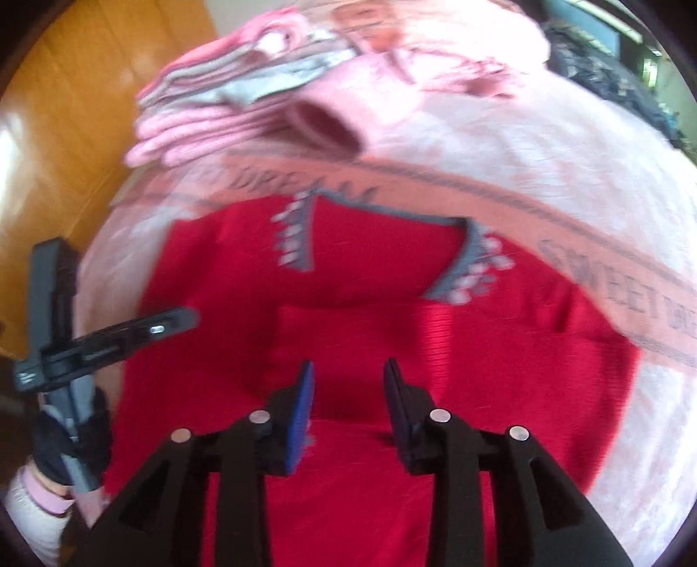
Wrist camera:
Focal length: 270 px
> I want the one farther from the camera, the collar at [384, 209] or the point at [431, 329]. Reply in plain English.
The collar at [384, 209].
> I want the one farther from the camera, the point at [360, 264] or the point at [212, 185]. Reply in plain English.
The point at [212, 185].
> I want the one farther from the camera, the point at [335, 481] or the point at [543, 141]. Reply in plain English.
The point at [543, 141].
> distance from camera to the point at [329, 184]? In cm, please. Reply in plain English.
The depth is 27.7 cm.
> How far does the point at [553, 190] lie from the point of view of this shot? In cm, please. Reply in plain English.
Estimated at 22.9 cm.
> need distance the point at [431, 329] to the collar at [384, 209]
In cm, please. Reply in plain English.
It's about 13.0 cm.
